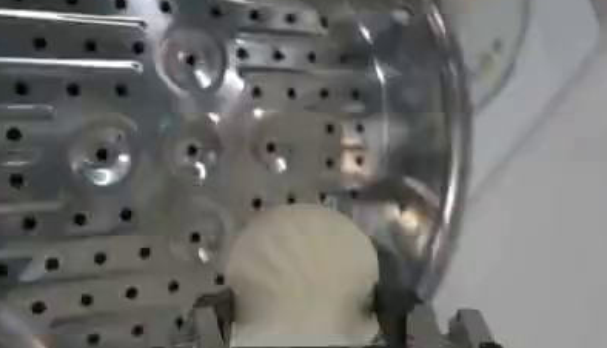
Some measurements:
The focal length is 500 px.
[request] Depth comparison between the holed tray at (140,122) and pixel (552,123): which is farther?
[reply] Pixel (552,123)
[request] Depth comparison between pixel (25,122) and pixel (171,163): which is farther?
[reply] Pixel (171,163)
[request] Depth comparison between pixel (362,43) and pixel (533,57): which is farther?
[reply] Pixel (533,57)
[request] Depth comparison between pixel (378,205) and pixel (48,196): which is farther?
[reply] Pixel (378,205)
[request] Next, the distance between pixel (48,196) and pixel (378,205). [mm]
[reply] 196 millimeters
